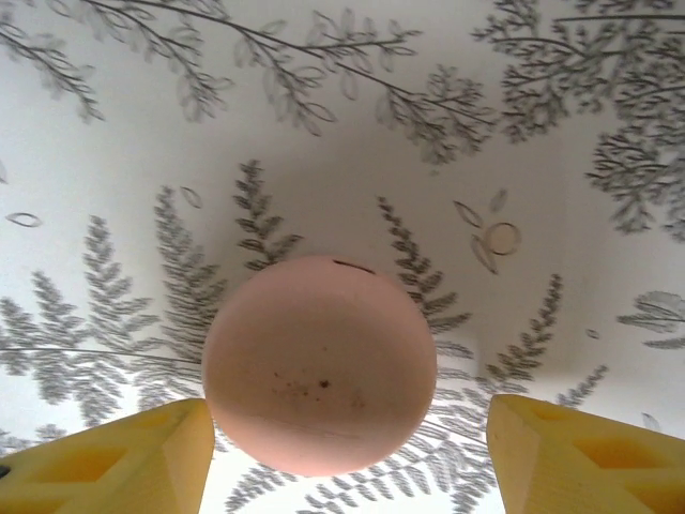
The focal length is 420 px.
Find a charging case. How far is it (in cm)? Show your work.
Position in the image: (319, 362)
Endpoints: (203, 366), (436, 366)
Size in the image = 436 − 203 = 233 px
Physical size ≈ 4.7 cm
Depth = focal length × physical size / size in the image = 420 × 4.7 / 233 = 8.5 cm
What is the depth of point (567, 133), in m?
0.08
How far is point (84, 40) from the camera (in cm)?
8.1
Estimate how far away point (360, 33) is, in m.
0.08
